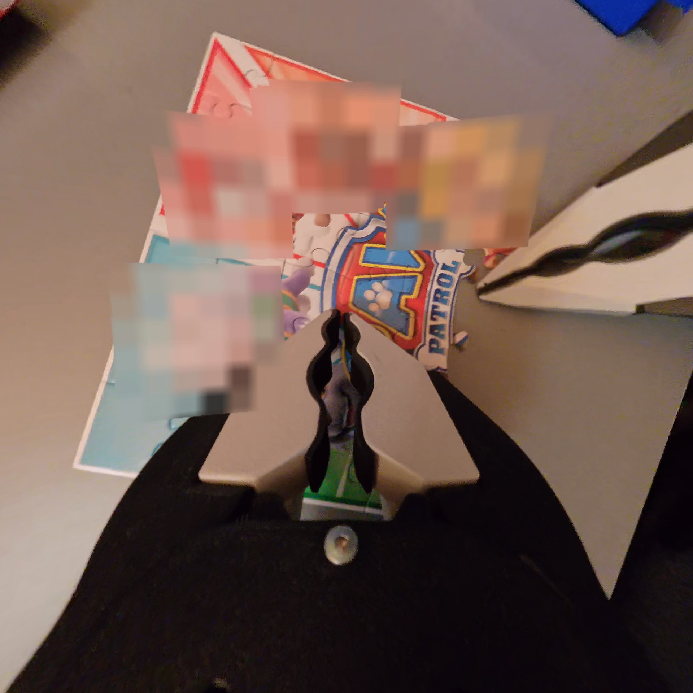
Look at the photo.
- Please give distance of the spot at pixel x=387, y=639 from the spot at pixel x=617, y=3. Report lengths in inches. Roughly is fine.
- The distance of the spot at pixel x=387, y=639 from the spot at pixel x=617, y=3 is about 14 inches.
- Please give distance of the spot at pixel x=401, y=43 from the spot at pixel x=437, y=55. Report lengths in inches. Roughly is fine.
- The distance of the spot at pixel x=401, y=43 from the spot at pixel x=437, y=55 is about 1 inch.
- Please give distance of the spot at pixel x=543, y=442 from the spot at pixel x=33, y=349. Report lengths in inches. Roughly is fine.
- The distance of the spot at pixel x=543, y=442 from the spot at pixel x=33, y=349 is about 10 inches.
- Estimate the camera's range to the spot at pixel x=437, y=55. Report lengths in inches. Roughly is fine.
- In camera coordinates, the spot at pixel x=437, y=55 has a depth of 7 inches.
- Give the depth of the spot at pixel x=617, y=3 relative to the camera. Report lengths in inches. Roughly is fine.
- Looking through the camera, the spot at pixel x=617, y=3 is about 8 inches away.
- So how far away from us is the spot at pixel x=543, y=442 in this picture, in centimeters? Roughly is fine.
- The spot at pixel x=543, y=442 has a depth from the camera of 17 centimeters.
